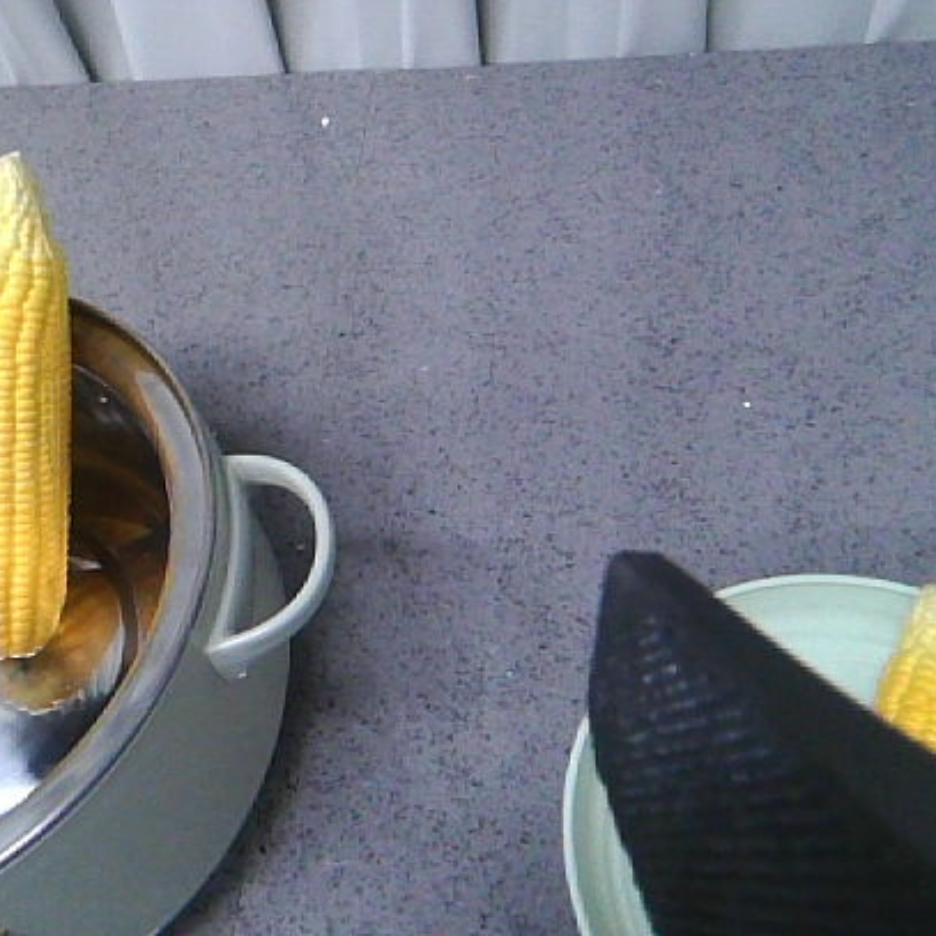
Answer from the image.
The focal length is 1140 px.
[request] The green plate at (838, 624) would end up on which side, left or right, if the picture were turned through 360°? Answer in JSON.
[reply] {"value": "right"}
[request] If the pot at (132, 739) were slid straight up to the top edge of the photo, would it still be in the right half? Answer in JSON.
[reply] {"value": "no"}
